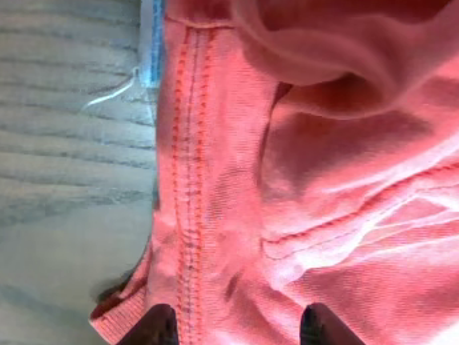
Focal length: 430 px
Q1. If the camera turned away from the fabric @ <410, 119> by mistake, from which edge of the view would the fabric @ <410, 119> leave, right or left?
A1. Right.

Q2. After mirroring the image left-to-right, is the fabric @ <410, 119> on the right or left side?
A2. Left.

